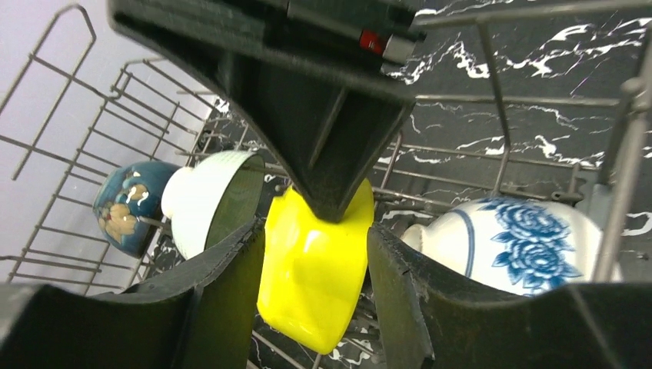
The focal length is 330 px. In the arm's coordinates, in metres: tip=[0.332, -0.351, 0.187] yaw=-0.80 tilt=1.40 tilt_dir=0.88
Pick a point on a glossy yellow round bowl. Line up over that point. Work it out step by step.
Glossy yellow round bowl: pixel (315, 249)
Spot straight below the gripper: (340, 241)
Gap right in the picture ~ -0.011 m
Gap up in the picture ~ -0.003 m
Picture right, in the arm's axes = (cos(yaw), sin(yaw)) = (cos(-0.80), sin(-0.80)) = (0.697, -0.717)
Picture up, in the arm's axes = (-sin(yaw), cos(yaw)) = (0.717, 0.697)
Move = gap right * picture right + gap up * picture up = -0.011 * (0.697, -0.717) + (-0.003) * (0.717, 0.697) = (-0.010, 0.006) m
New position = tip + move = (0.332, -0.351) + (-0.010, 0.006) = (0.322, -0.345) m
Distance to move = sqrt((-0.010)**2 + 0.006**2) = 0.012 m
Lined up already (within 0.02 m)? 0.012 < 0.02, so yes
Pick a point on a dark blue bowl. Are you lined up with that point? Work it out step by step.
Dark blue bowl: pixel (128, 199)
Spot straight below the gripper: (340, 241)
Gap right in the picture ~ -0.267 m
Gap up in the picture ~ 0.101 m
Picture right, in the arm's axes = (cos(yaw), sin(yaw)) = (cos(-0.80), sin(-0.80)) = (0.697, -0.717)
Picture up, in the arm's axes = (-sin(yaw), cos(yaw)) = (0.717, 0.697)
Move = gap right * picture right + gap up * picture up = -0.267 * (0.697, -0.717) + 0.101 * (0.717, 0.697) = (-0.114, 0.262) m
New position = tip + move = (0.332, -0.351) + (-0.114, 0.262) = (0.218, -0.089) m
Distance to move = sqrt((-0.114)**2 + 0.262**2) = 0.286 m
Lined up (within 0.02 m)? 0.286 >= 0.02, so no
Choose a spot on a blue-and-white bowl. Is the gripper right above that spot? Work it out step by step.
Blue-and-white bowl: pixel (519, 244)
Spot straight below the gripper: (340, 241)
Gap right in the picture ~ 0.077 m
Gap up in the picture ~ -0.016 m
Picture right, in the arm's axes = (cos(yaw), sin(yaw)) = (cos(-0.80), sin(-0.80)) = (0.697, -0.717)
Picture up, in the arm's axes = (-sin(yaw), cos(yaw)) = (0.717, 0.697)
Move = gap right * picture right + gap up * picture up = 0.077 * (0.697, -0.717) + (-0.016) * (0.717, 0.697) = (0.042, -0.066) m
New position = tip + move = (0.332, -0.351) + (0.042, -0.066) = (0.374, -0.417) m
Distance to move = sqrt(0.042**2 + (-0.066)**2) = 0.078 m
Lined up (within 0.02 m)? 0.078 >= 0.02, so no
